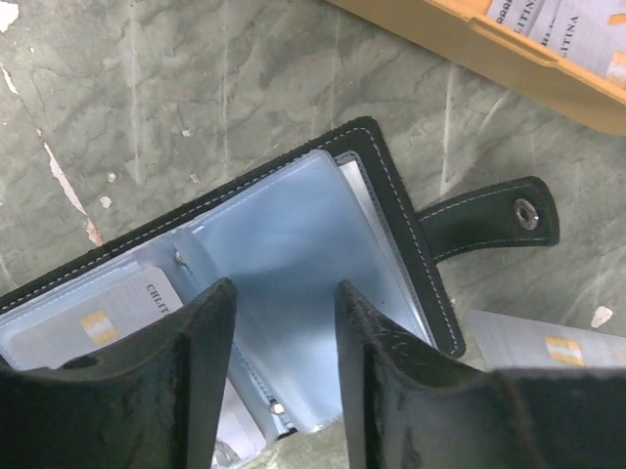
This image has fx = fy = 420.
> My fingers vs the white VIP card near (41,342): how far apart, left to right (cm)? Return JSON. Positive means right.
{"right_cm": -8.0}
